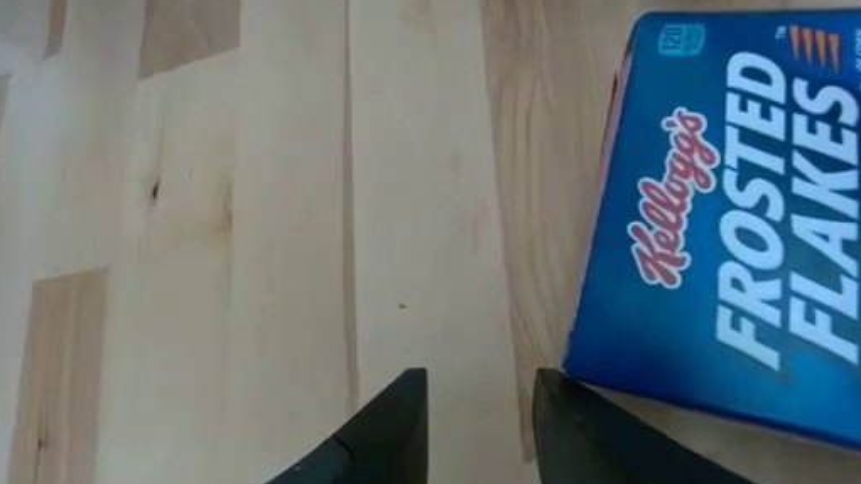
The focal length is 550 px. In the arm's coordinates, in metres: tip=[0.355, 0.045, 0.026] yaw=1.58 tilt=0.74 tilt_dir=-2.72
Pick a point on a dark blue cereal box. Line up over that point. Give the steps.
Dark blue cereal box: pixel (770, 311)
Where the gripper would land: (515, 405)
Offset right in the image ≈ 0.049 m
Offset up in the image ≈ 0.009 m
Image right, in the arm's axes = (cos(yaw), sin(yaw)) = (cos(1.58), sin(1.58)) = (-0.009, 1.000)
Image up, in the arm's axes = (-sin(yaw), cos(yaw)) = (-1.000, -0.009)
Move = offset right · image right + offset up · image up = 0.049 · (-0.009, 1.000) + 0.009 · (-1.000, -0.009) = (-0.009, 0.049) m
Goal = tip + move = (0.355, 0.045) + (-0.009, 0.049) = (0.346, 0.094) m
Distance to move = √((-0.009)² + 0.049²) = 0.050 m
Already lined up (within 0.02 m)? 0.050 ≥ 0.02, so no
